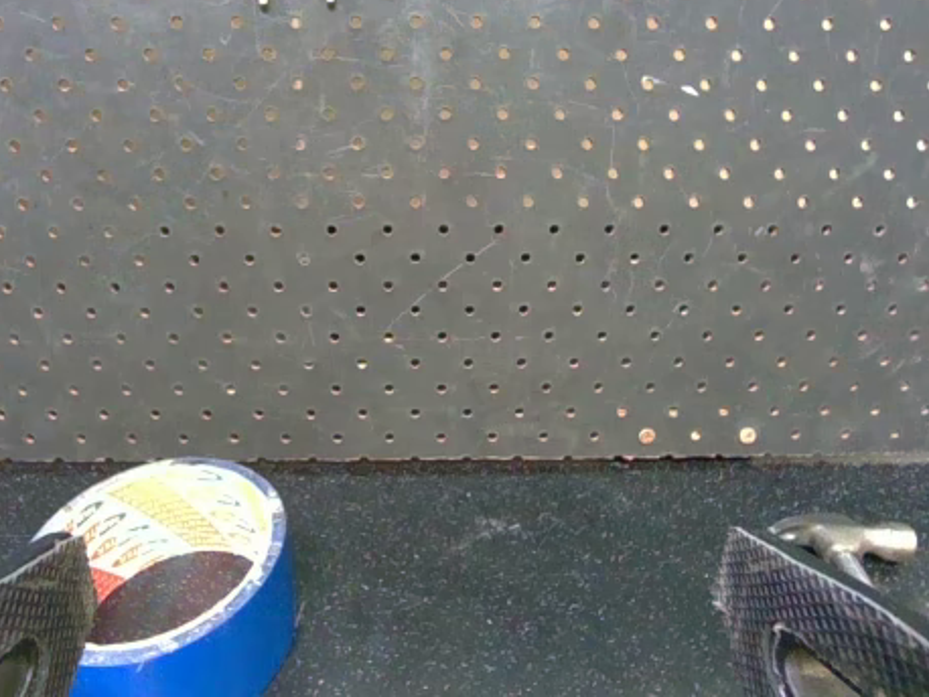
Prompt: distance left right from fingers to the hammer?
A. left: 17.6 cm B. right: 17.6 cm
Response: B

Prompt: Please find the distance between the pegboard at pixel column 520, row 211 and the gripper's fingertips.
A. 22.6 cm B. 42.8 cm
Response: A

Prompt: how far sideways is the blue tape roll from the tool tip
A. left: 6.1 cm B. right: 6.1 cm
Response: A

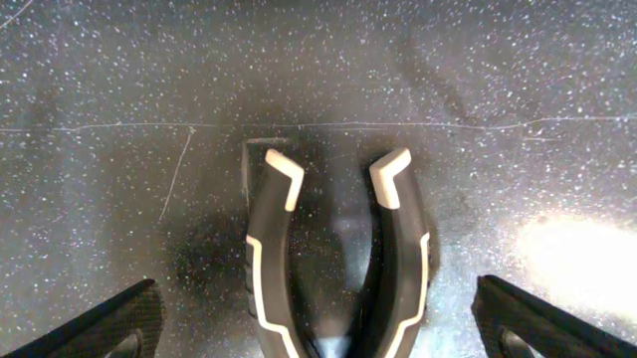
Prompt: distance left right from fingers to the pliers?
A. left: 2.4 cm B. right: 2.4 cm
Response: B

